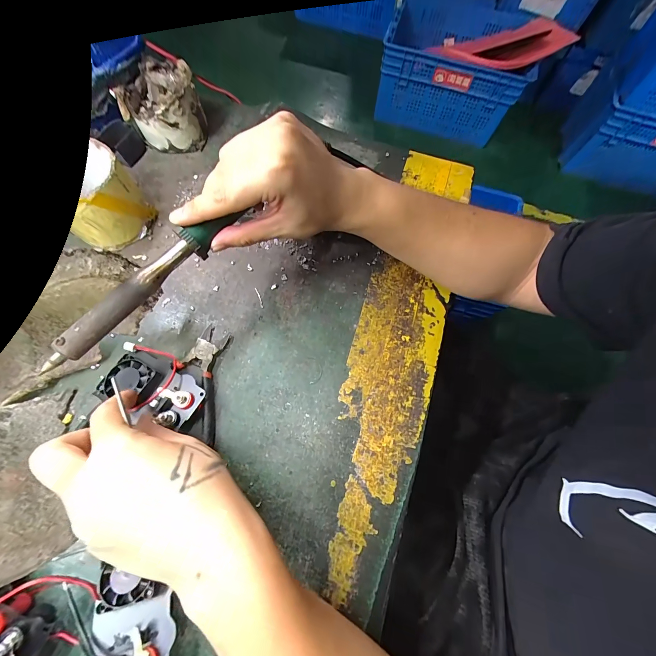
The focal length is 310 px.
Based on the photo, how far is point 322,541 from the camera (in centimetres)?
26.2

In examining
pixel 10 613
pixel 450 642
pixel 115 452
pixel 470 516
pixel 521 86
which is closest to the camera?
pixel 115 452

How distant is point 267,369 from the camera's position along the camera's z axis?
30.7cm

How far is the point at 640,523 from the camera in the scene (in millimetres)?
174

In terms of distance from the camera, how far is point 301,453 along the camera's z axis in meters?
0.284

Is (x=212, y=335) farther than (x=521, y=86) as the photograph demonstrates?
No

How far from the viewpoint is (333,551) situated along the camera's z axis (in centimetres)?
25.9

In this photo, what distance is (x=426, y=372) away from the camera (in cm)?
31.3

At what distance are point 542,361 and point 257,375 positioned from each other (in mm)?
390

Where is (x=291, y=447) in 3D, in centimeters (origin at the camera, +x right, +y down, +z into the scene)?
(-3.4, 11.1, 28.6)

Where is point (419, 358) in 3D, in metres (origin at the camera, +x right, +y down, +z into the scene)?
(0.095, 0.031, 0.318)

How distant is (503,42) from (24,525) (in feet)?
5.547

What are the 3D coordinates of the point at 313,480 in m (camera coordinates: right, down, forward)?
(-0.013, 0.137, 0.277)

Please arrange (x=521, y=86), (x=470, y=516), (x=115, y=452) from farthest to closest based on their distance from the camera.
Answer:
1. (x=521, y=86)
2. (x=470, y=516)
3. (x=115, y=452)

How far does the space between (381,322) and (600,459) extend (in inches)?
8.90

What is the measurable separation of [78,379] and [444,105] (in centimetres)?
153.3

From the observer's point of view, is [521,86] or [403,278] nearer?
[403,278]

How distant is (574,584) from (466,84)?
1.498 meters

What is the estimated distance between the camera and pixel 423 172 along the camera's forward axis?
1.307 feet

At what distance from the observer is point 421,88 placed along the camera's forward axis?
1.251 meters

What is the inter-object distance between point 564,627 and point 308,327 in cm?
28.4

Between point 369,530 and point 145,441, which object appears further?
point 369,530

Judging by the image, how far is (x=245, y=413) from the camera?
29.3 centimetres
